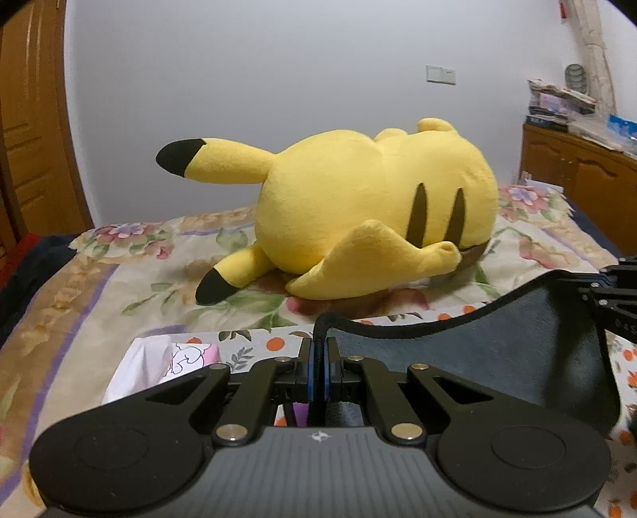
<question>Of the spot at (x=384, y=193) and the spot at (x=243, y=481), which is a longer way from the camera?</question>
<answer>the spot at (x=384, y=193)</answer>
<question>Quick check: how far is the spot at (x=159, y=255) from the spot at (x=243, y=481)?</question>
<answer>about 59.3 cm</answer>
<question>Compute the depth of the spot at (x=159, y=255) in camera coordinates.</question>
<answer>about 54.0 cm</answer>
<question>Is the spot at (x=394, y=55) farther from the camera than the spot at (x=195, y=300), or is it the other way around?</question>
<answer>the spot at (x=394, y=55)</answer>
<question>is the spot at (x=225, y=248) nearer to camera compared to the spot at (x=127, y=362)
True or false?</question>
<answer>false</answer>
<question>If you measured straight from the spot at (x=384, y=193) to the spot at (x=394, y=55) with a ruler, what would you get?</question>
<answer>about 121.5 cm</answer>
